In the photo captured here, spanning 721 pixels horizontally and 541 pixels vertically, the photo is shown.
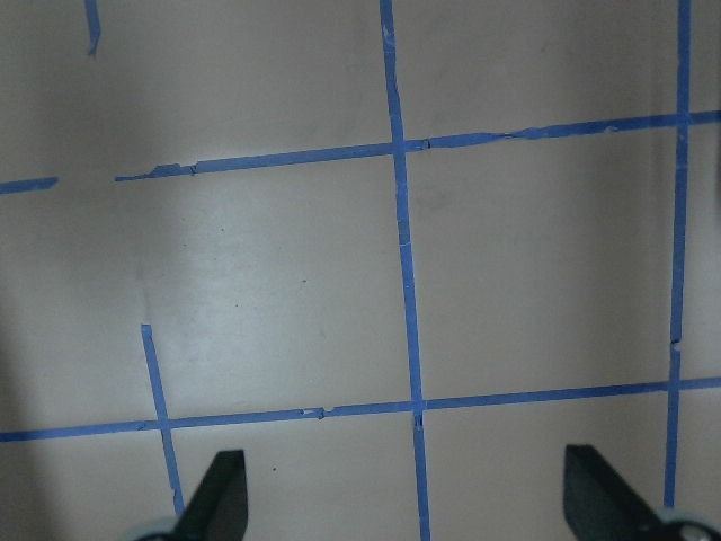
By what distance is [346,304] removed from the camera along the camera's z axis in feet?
1.565

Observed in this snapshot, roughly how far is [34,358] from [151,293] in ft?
0.447

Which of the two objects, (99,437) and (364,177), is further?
(99,437)

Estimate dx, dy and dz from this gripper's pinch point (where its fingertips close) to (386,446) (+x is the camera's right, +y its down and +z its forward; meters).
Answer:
(0.011, 0.112, 0.346)

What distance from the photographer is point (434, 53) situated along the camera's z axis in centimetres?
42.9

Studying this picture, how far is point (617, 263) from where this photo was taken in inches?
18.17

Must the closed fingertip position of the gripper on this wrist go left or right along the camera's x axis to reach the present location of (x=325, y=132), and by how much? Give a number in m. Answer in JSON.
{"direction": "left", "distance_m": 0.044}

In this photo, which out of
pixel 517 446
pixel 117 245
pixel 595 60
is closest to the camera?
pixel 595 60

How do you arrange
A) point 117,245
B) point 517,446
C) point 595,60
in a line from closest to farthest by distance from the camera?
point 595,60 → point 117,245 → point 517,446

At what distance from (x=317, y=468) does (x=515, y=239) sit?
0.289 metres

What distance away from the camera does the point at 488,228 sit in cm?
45.8

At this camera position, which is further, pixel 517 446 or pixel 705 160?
pixel 517 446

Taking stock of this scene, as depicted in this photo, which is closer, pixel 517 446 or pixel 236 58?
pixel 236 58

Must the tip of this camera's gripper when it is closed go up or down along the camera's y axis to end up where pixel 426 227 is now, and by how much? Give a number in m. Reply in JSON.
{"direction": "up", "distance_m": 0.096}

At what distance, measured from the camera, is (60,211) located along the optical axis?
466mm

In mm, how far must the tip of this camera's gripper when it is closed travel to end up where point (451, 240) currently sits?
320

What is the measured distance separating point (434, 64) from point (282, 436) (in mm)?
365

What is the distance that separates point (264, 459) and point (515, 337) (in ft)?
0.881

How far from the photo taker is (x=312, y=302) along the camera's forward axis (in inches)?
18.79

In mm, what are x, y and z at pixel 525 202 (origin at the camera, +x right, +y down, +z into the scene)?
(140, -59, 453)

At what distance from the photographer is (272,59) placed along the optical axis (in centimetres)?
43.4

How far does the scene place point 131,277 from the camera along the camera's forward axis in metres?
0.477

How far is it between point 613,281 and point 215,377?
0.374m

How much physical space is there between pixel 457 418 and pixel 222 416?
0.225 m

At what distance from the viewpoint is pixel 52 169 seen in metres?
0.458

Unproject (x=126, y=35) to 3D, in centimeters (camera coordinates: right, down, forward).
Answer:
(-19.6, -19.5, 43.3)

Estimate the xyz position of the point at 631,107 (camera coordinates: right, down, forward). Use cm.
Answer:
(22.3, -13.5, 43.3)
